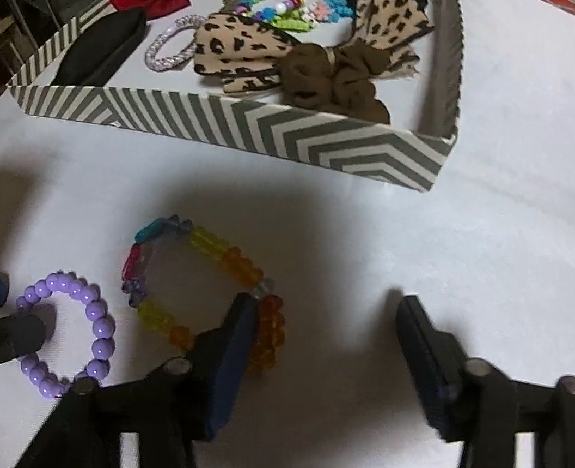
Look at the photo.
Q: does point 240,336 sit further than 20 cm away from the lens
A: Nope
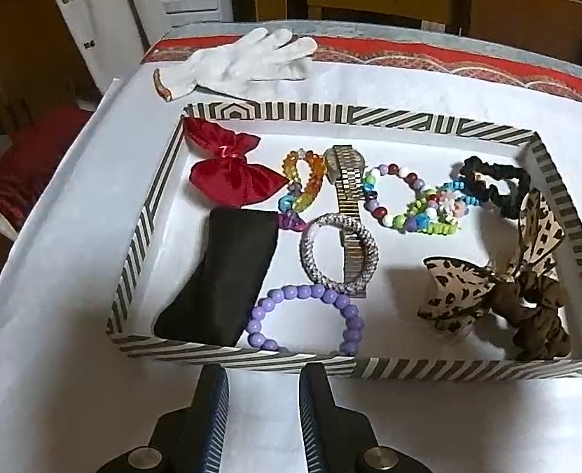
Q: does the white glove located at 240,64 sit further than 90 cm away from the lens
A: Nope
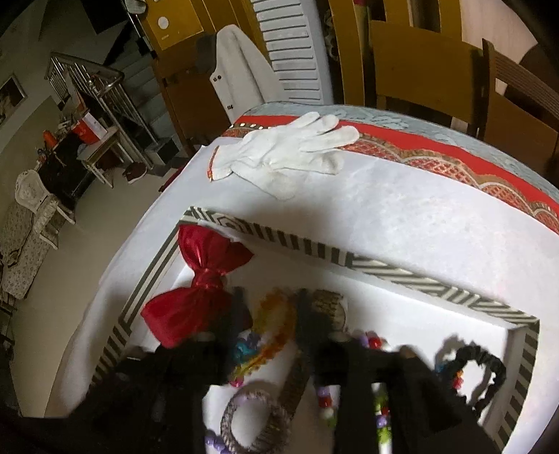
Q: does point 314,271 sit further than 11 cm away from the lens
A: Yep
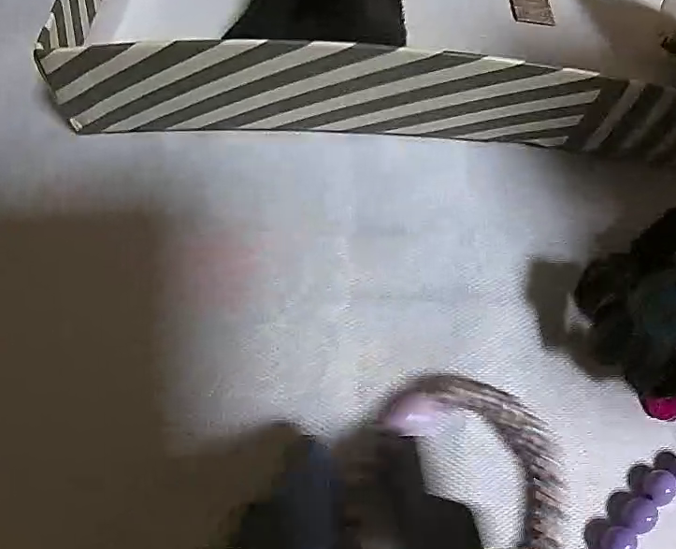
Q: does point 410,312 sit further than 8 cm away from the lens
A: Yep
